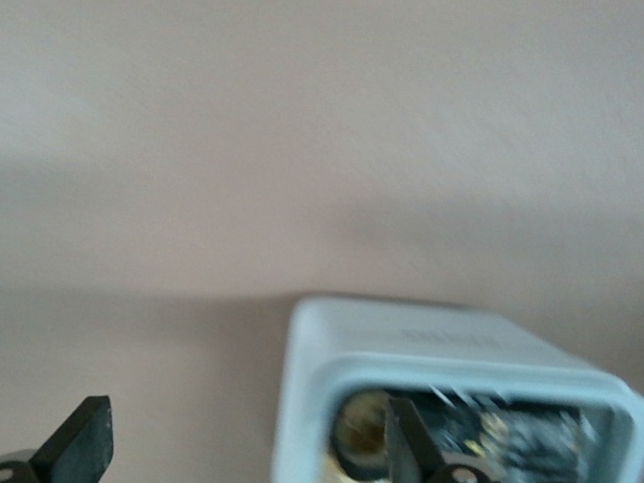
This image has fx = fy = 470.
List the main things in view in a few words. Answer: Pale blue container with items inside, black gripper fingers, plain pale surface
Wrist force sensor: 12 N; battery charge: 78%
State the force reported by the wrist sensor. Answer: The wrist sensor reports a force of 12 N.
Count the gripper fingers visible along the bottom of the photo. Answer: There are two gripper fingers.
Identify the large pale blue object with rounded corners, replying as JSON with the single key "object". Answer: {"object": "open plastic container"}
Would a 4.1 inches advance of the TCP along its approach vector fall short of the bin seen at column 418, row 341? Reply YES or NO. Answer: NO
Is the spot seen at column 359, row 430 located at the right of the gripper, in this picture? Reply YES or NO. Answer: YES
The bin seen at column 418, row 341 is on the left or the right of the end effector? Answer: Right
